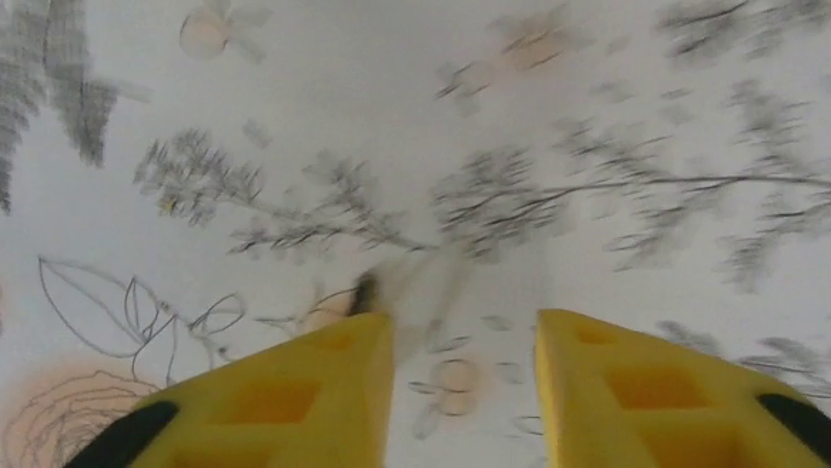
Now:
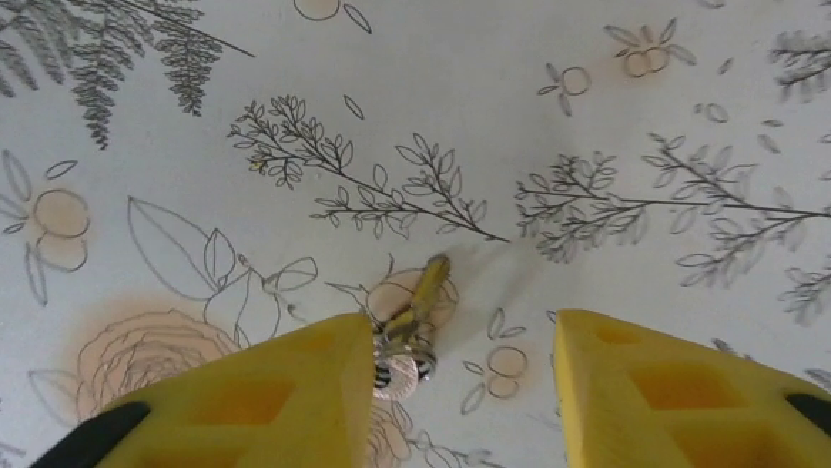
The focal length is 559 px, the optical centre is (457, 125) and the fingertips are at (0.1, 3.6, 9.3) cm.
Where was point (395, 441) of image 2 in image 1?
out of view
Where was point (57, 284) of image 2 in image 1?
out of view
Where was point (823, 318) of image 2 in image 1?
[767, 284]
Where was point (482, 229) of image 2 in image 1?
[406, 240]
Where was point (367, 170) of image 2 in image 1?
[278, 197]
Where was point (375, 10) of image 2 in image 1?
[262, 41]
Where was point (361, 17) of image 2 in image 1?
[248, 50]
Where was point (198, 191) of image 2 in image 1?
[110, 243]
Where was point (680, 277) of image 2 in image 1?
[615, 262]
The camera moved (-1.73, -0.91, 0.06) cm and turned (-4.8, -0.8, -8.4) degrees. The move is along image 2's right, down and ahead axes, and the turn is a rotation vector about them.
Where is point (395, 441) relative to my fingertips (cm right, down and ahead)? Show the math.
Match in image 1: out of view, so can't triangulate
Depth by eye ≈ 12.7 cm
Right of the camera = (x - centre x) · depth / focal length = (395 - 457) · 12.7 / 559 = -1.4 cm
Down from the camera = (y - centre y) · depth / focal length = (441 - 125) · 12.7 / 559 = 7.2 cm
Offset = (right, down, depth) - fingertips = (-1.4, 7.2, 12.7) - (0.1, 3.6, 9.3) = (-1.5, 3.6, 3.4) cm
Would closing now pinch that exact spot? no
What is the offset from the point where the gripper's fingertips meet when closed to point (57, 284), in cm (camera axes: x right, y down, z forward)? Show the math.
Match in image 1: out of view, so can't triangulate
Depth by eye ≈ 11.3 cm
Right of the camera = (x - centre x) · depth / focal length = (57 - 457) · 11.3 / 559 = -8.1 cm
Down from the camera = (y - centre y) · depth / focal length = (284 - 125) · 11.3 / 559 = 3.2 cm
Offset = (right, down, depth) - fingertips = (-8.1, 3.2, 11.3) - (0.1, 3.6, 9.3) = (-8.2, -0.4, 2.0) cm
Would closing now pinch that exact spot? no
